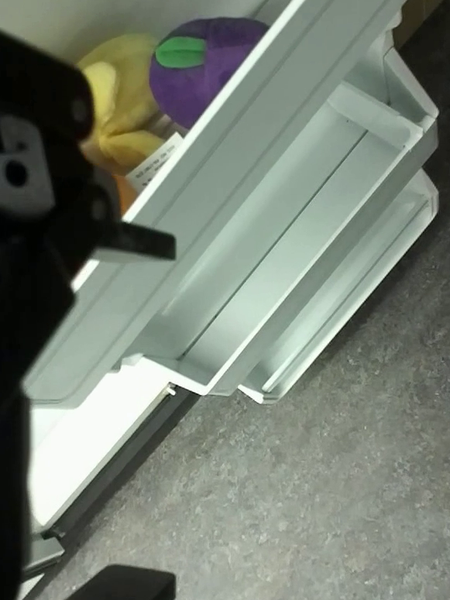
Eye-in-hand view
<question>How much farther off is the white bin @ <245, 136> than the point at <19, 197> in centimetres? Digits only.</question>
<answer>20.1</answer>
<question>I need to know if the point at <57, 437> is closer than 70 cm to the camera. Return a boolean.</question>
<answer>false</answer>
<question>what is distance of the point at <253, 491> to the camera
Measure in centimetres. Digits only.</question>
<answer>117.3</answer>
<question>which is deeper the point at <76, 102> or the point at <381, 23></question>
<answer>point at <381, 23></answer>
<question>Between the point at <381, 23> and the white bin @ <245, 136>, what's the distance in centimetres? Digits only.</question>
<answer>12.0</answer>
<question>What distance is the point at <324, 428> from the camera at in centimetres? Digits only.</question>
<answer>115.8</answer>
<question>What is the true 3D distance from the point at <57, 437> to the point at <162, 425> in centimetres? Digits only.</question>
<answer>21.5</answer>
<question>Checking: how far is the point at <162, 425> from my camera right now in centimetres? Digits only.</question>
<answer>119.5</answer>
